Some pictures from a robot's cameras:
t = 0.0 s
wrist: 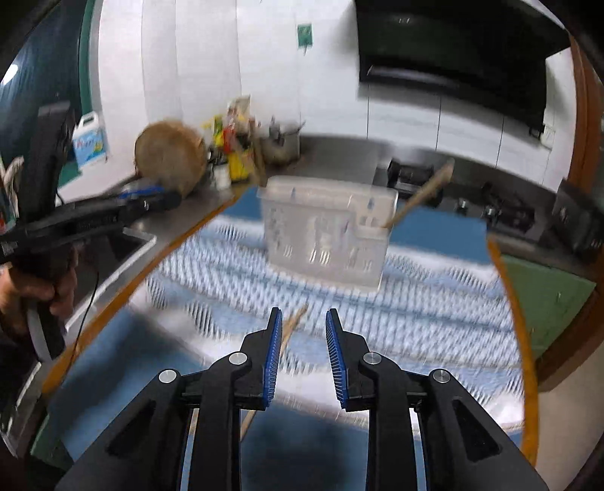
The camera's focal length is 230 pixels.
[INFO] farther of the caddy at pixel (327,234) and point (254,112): Point (254,112)
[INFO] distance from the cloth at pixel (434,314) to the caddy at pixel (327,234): 203 millimetres
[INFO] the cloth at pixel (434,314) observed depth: 302 millimetres
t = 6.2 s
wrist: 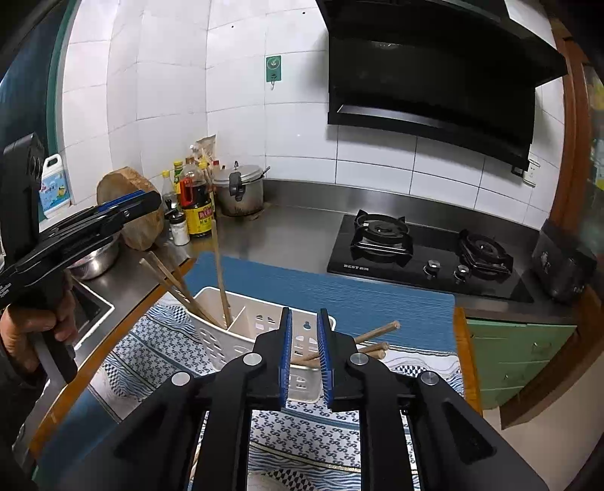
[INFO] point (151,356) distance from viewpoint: 353 millimetres
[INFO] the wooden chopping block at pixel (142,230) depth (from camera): 657 millimetres
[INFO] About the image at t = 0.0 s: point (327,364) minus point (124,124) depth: -398 millimetres
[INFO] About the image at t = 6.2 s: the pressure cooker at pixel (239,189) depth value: 784 millimetres
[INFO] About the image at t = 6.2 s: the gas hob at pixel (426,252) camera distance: 731 millimetres
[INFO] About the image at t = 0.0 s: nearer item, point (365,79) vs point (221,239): Point (221,239)
